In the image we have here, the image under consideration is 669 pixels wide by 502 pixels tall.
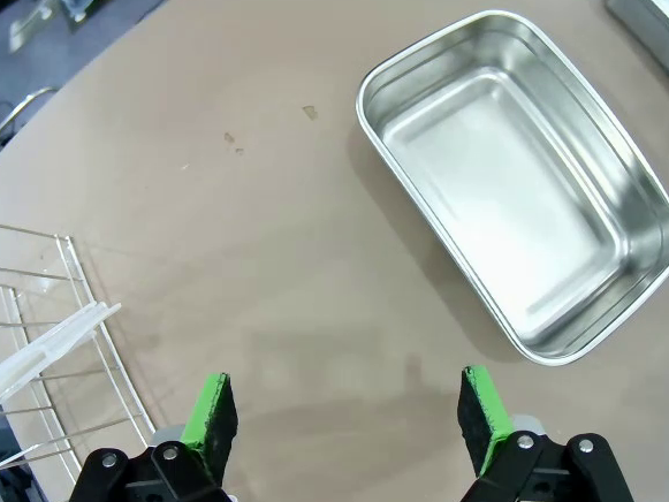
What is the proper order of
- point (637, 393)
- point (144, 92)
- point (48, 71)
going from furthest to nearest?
point (48, 71) → point (144, 92) → point (637, 393)

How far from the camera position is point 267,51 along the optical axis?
0.932 ft

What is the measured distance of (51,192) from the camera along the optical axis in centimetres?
30.0

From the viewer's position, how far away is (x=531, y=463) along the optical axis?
82 millimetres

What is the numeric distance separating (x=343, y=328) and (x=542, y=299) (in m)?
0.12

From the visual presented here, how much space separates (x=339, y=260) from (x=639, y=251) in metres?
0.19

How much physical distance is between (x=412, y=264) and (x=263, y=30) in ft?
0.68

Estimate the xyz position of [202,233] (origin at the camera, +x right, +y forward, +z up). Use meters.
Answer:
(-0.089, 0.271, 0.012)

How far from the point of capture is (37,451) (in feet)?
0.88

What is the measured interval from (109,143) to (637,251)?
0.39 metres

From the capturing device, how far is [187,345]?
10.32 inches

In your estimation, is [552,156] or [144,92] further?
[144,92]

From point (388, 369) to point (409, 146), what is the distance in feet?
0.45

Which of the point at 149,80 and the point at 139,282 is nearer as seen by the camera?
the point at 139,282

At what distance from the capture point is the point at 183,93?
0.952 ft

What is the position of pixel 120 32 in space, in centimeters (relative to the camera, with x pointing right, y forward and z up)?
(-88.0, 139.8, 90.6)

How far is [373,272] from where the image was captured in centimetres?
25.1

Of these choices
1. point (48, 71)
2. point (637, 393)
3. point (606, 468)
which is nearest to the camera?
point (606, 468)

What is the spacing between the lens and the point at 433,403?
0.769 ft

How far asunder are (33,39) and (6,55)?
23.9 centimetres

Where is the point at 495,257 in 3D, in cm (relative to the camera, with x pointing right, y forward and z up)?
(9.8, 24.1, -0.4)

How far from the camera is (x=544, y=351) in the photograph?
213mm

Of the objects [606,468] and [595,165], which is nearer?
[606,468]
